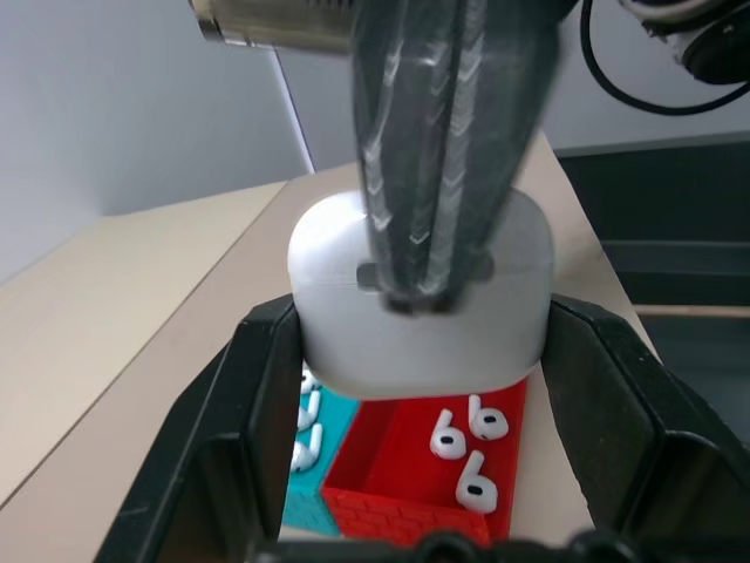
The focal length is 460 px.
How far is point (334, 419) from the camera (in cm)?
25.8
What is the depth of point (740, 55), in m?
0.231
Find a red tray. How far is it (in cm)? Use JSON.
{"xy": [381, 454], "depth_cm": 23.1}
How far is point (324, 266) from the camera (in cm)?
8.3
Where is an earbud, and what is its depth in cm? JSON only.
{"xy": [475, 492], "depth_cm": 19.4}
